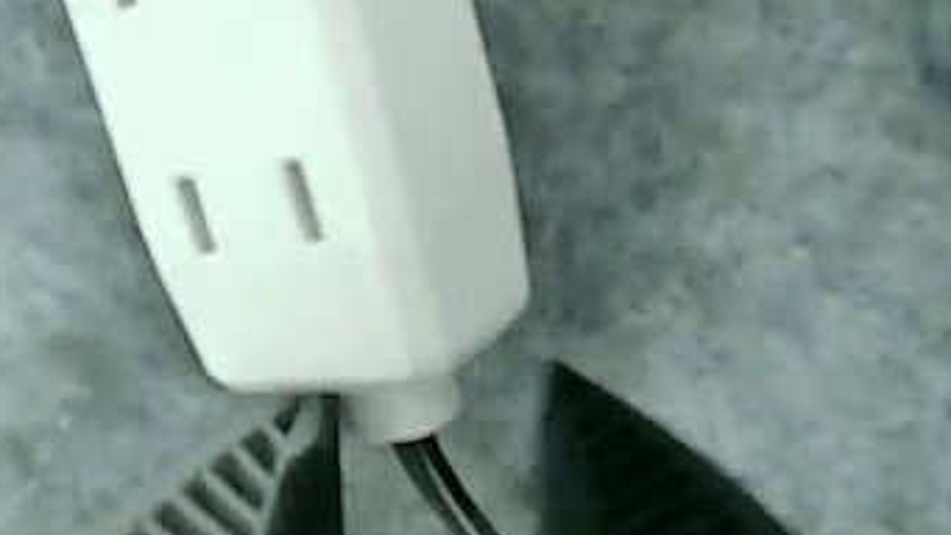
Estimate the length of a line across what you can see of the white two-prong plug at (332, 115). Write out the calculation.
Actual size ≈ 3.5 cm
Edges: (127, 184), (487, 64)
Apparent size = sqrt((487 - 127)^2 + (184 - 64)^2) = 379 px
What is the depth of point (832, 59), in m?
0.126
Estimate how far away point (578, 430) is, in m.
0.113
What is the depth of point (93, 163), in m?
0.124
